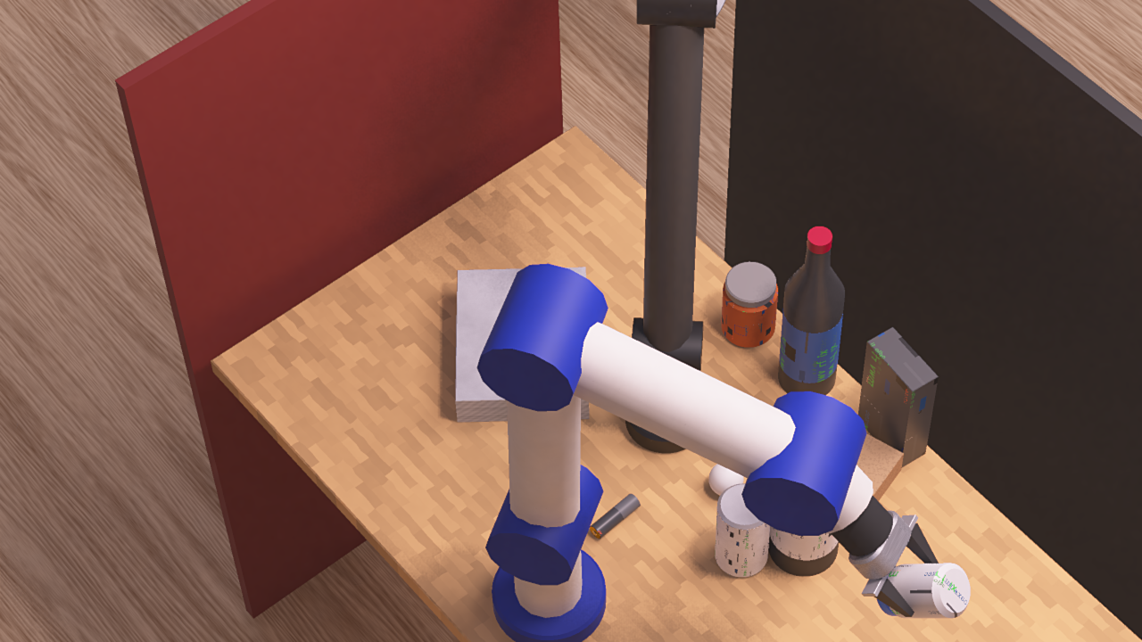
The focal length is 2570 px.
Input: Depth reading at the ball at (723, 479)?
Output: 3.24 metres
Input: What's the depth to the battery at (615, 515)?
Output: 3.23 metres
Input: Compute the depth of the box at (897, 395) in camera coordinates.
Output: 3.19 metres
